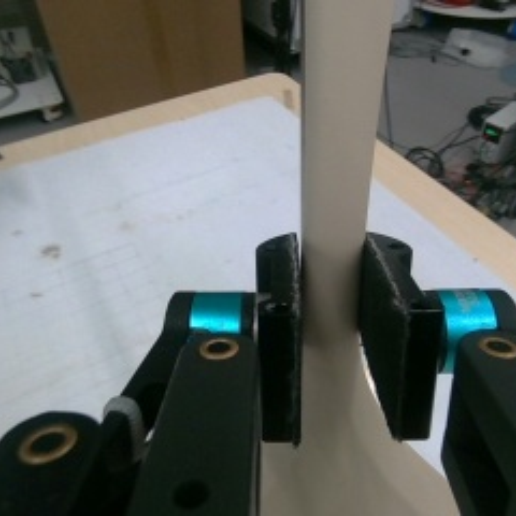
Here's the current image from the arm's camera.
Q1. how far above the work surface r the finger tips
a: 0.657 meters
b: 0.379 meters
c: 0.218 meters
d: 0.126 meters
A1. c

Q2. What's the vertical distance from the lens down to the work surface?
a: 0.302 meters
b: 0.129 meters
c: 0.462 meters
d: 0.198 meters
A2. a

